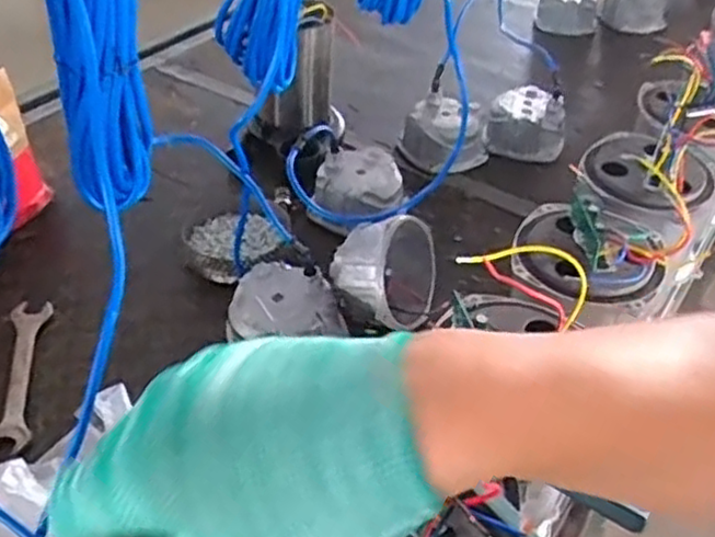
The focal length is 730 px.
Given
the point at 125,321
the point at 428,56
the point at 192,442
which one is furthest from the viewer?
the point at 428,56

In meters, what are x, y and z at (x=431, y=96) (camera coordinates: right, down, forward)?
(0.120, -0.276, 1.176)

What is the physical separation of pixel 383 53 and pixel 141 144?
1.087 m

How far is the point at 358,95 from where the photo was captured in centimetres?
147.9

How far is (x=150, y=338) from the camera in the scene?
935mm

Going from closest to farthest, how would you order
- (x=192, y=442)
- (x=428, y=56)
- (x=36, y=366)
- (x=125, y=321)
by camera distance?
(x=192, y=442)
(x=36, y=366)
(x=125, y=321)
(x=428, y=56)

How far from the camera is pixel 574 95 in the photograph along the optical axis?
137.4cm

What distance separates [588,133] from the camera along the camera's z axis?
1345mm

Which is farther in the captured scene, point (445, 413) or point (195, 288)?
point (195, 288)

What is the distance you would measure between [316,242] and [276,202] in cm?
8.7

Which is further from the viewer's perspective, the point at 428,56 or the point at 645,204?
the point at 428,56

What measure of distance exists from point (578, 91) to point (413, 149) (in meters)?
0.429

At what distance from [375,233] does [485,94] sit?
0.707 meters

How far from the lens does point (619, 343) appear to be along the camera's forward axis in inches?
10.51

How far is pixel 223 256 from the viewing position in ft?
3.145

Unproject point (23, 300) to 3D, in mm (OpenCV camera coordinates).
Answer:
(-418, 40, 938)

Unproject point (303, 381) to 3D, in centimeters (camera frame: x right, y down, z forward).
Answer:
(-1.7, 3.6, 23.5)

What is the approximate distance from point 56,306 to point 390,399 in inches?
30.74

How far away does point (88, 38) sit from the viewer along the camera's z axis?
0.528 meters

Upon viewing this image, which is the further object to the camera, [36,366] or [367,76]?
[367,76]

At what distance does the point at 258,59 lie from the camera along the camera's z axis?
73.7 centimetres

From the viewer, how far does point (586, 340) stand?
266 millimetres

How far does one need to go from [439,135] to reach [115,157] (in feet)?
2.078
